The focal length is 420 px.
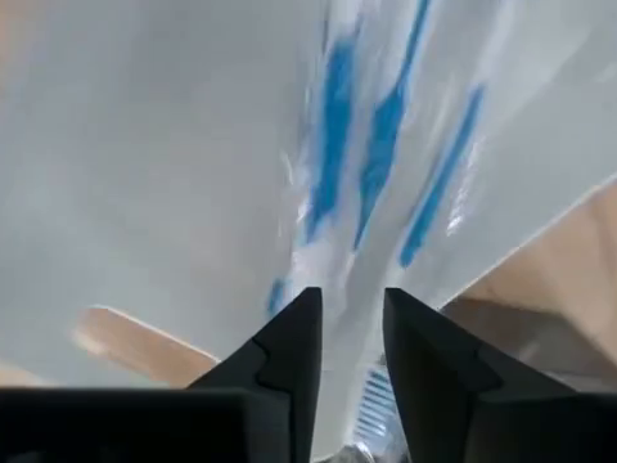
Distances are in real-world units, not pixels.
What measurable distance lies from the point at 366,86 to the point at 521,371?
0.369 ft

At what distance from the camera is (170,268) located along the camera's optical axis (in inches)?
7.68

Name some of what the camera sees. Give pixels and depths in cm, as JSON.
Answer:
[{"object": "white bin", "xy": [160, 167], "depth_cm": 16.7}]

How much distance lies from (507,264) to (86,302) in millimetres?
209

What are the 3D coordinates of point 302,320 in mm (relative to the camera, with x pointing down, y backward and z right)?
(18, -83, -1)

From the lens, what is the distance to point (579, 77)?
0.515 feet

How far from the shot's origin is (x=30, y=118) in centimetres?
15.2

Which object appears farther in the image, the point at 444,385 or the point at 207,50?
the point at 207,50

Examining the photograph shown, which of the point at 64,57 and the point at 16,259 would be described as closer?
the point at 64,57

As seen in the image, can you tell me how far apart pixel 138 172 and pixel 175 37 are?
0.181 feet

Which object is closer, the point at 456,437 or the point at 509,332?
the point at 456,437

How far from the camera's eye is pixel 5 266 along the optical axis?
0.613 ft

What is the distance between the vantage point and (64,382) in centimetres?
23.3

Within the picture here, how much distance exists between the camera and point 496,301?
225 millimetres

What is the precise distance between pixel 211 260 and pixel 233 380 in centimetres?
13.9

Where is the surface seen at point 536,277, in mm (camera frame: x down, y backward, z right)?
(24, -217, 120)

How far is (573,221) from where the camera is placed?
19.9cm

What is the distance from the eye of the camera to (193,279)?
0.657 feet
